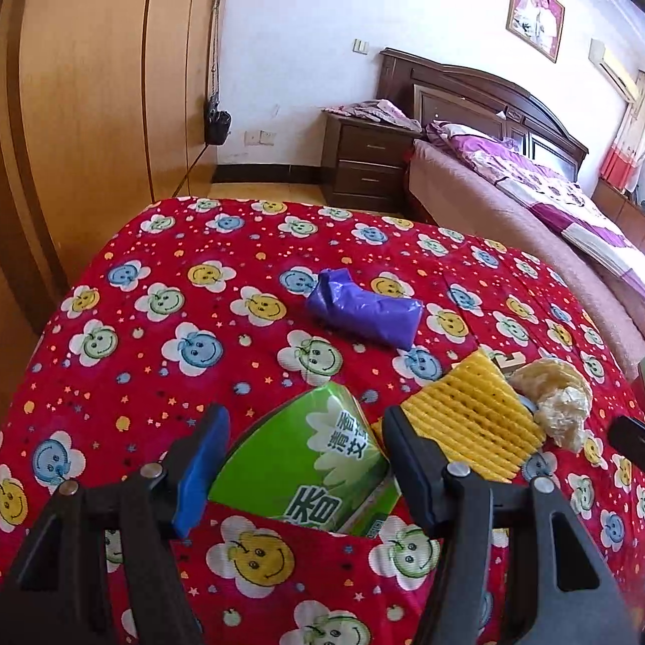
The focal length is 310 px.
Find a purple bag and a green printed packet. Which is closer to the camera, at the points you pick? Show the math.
Purple bag: at (365, 314), depth ~ 19.3 cm
Green printed packet: at (307, 475), depth ~ 8.8 cm
Comparison: 8.8 < 19.3
Closer to the camera: green printed packet
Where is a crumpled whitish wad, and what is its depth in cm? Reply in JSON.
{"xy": [558, 400], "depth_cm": 13.6}
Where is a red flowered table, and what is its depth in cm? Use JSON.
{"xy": [162, 380], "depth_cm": 16.5}
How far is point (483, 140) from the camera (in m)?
1.212
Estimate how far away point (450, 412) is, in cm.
15.3
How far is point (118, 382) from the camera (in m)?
0.158
